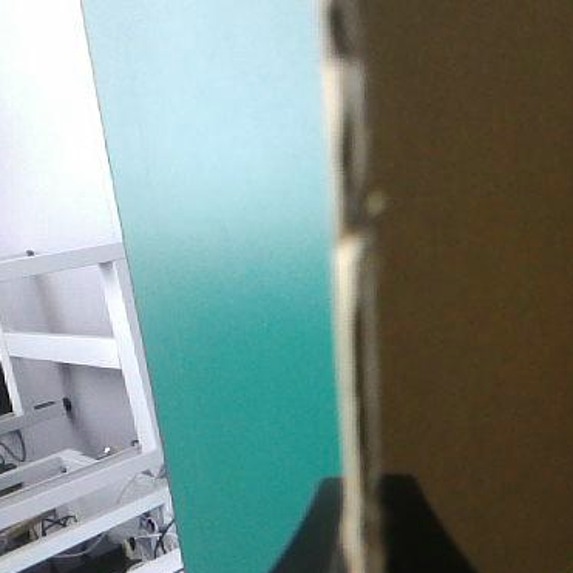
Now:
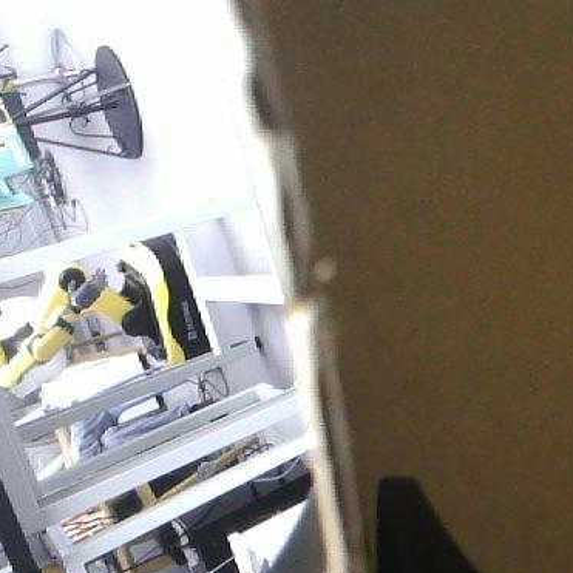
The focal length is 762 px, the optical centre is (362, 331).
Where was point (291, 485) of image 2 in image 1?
[98, 560]
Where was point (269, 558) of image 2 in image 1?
out of view
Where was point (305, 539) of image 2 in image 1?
on the gripper
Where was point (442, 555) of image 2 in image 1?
on the gripper
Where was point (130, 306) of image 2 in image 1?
out of view
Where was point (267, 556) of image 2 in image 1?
out of view
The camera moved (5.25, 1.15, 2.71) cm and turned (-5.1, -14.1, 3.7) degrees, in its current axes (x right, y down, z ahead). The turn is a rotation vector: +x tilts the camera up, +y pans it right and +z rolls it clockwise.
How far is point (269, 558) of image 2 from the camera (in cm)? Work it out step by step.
Match in image 1: out of view, so can't triangulate
Depth by eye ≈ 160.1 cm
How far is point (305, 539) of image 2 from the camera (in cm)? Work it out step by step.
Match in image 1: it moves with the camera, so can't triangulate
Depth by eye ≈ 9.5 cm
